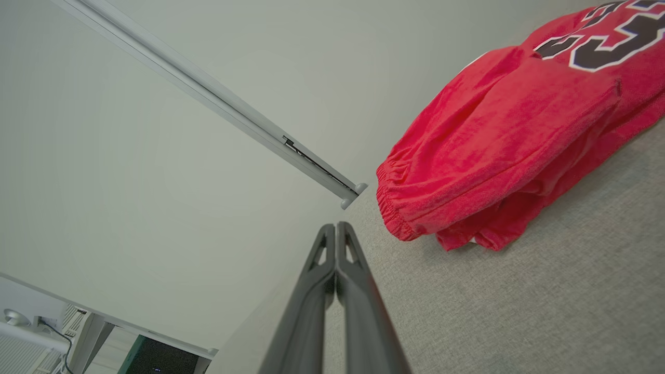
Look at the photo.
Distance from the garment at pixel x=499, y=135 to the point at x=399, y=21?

about 0.599m

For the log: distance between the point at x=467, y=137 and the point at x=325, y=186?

about 0.628m

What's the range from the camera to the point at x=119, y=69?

about 0.619m

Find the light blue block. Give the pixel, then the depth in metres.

There isn't a light blue block in this view.

